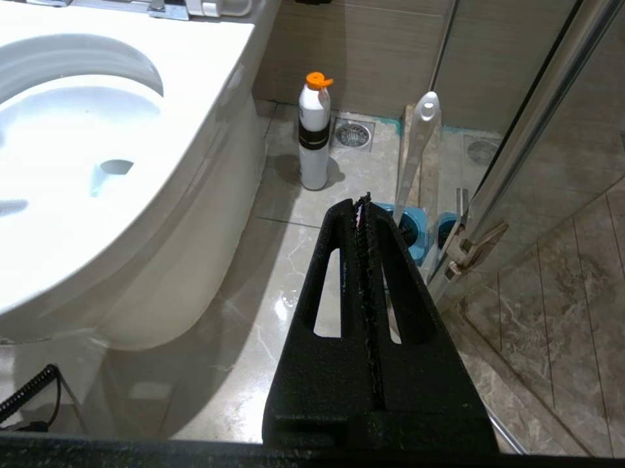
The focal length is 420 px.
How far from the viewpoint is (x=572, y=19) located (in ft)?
0.954

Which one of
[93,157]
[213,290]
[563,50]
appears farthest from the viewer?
[213,290]

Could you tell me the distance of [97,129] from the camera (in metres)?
0.651

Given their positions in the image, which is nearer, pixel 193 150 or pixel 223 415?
pixel 193 150

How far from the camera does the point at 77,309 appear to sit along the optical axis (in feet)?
1.347

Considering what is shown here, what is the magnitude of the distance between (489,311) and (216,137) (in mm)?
576

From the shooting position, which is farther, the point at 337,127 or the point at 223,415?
the point at 337,127

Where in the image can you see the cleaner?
[314, 132]

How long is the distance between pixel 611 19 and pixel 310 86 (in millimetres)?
522

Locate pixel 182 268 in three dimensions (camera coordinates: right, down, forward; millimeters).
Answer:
(-207, 56, 671)

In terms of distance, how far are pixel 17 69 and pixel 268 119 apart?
1.900 feet

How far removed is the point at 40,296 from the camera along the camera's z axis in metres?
0.347

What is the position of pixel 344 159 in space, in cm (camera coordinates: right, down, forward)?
(7.5, -17.6, 99.4)

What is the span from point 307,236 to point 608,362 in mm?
587

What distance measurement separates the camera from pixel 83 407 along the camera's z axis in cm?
69.0

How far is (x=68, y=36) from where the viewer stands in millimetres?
559

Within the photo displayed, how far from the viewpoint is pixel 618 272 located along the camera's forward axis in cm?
81.6

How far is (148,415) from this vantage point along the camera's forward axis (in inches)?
26.72
